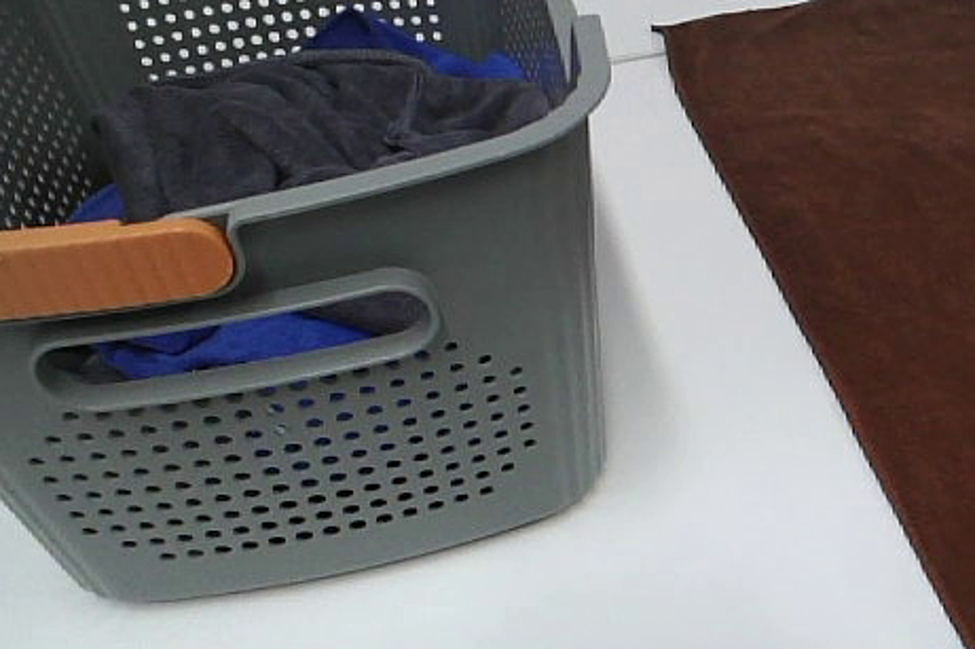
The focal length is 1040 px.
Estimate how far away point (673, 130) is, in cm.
65.1
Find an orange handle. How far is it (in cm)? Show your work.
Location: (89, 269)
Edge pixels: (93, 223), (102, 312)
Size in the image = √((102 − 93)² + (312 − 223)²) = 89 px
True size ≈ 2.5 cm
Distance = focal length × true size ÷ size in the image = 1040 × 2.5 ÷ 89 = 29.2 cm
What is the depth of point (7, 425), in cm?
33.4
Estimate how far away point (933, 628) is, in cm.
40.9
